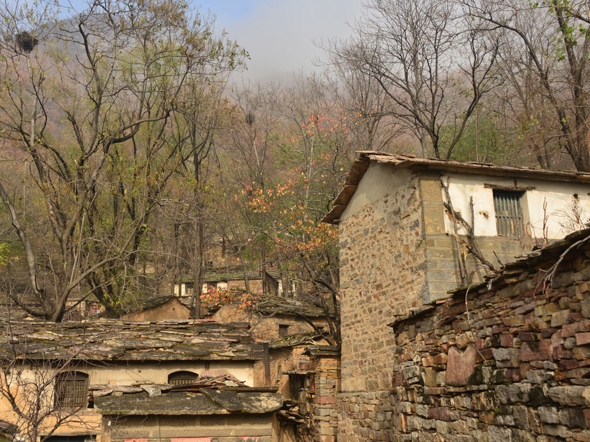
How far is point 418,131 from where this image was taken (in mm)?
22805

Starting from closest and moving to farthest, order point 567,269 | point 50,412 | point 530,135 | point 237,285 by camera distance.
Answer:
point 567,269
point 50,412
point 530,135
point 237,285

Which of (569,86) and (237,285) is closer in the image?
(569,86)

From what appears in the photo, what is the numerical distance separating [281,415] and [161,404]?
148 inches

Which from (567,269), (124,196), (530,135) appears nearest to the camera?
(567,269)

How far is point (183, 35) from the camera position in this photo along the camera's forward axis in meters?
21.9

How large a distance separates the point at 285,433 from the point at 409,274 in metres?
5.68

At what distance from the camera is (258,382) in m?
14.8

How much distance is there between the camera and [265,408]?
442 inches

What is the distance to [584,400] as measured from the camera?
4812 millimetres

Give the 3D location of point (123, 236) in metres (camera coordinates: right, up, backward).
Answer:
(-6.42, -0.56, -21.85)

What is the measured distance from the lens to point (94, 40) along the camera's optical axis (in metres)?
21.2

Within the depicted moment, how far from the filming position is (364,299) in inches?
523

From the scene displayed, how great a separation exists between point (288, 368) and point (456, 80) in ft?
38.3

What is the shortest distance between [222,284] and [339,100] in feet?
34.4

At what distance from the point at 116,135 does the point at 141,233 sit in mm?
3664

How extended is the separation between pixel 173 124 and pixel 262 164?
17.6 feet

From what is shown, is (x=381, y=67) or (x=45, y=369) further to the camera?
(x=381, y=67)

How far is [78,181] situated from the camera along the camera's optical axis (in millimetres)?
19932

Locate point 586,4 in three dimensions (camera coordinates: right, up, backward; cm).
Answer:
(654, 487, -1324)

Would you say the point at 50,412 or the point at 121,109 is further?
the point at 121,109

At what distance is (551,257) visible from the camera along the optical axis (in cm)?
530

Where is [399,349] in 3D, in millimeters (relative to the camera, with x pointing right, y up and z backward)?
(1533, -1889, -8805)
